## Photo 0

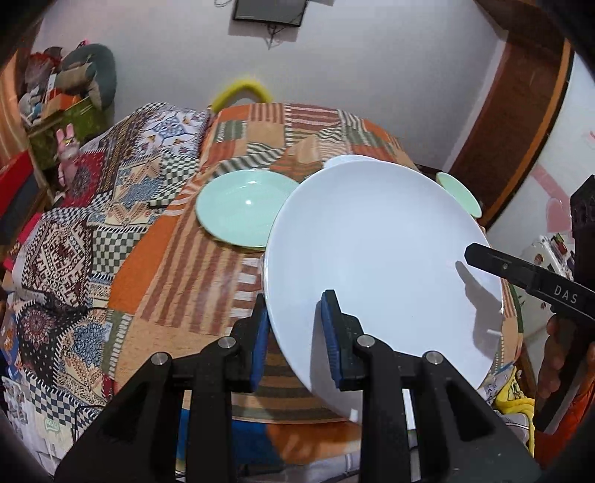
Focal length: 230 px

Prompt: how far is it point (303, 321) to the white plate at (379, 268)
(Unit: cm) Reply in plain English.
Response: My estimate is 6.6 centimeters.

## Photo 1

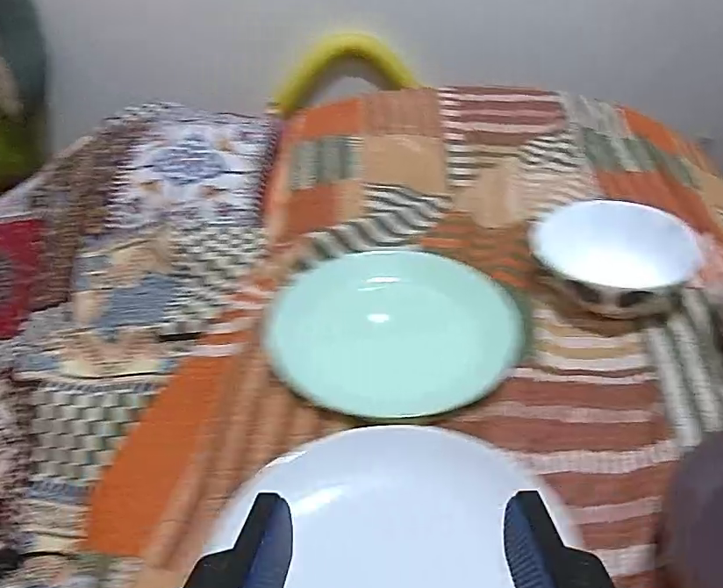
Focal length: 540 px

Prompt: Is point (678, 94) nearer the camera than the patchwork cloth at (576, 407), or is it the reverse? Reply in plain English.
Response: The patchwork cloth at (576, 407).

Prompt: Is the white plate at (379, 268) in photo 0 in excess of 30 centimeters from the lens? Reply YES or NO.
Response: NO

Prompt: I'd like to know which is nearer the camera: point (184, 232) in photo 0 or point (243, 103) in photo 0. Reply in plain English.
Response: Closer: point (184, 232) in photo 0

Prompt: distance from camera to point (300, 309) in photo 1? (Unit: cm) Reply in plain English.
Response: Maybe 41.7 centimeters.

